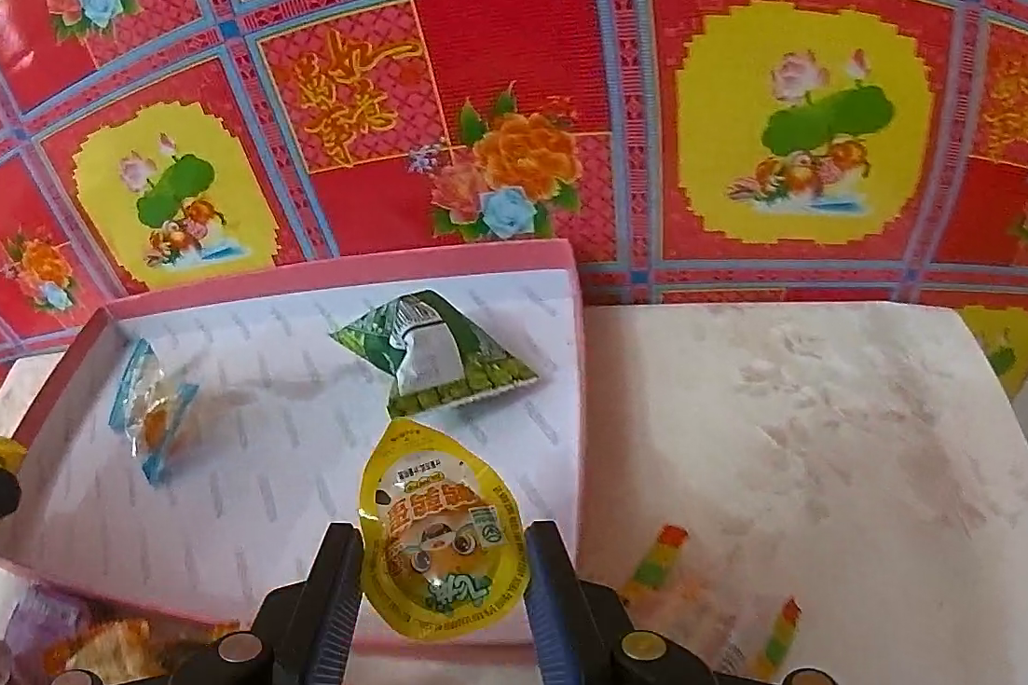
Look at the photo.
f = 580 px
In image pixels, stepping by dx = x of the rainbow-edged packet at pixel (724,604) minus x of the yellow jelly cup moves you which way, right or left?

right

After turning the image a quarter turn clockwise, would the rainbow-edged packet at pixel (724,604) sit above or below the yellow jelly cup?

below

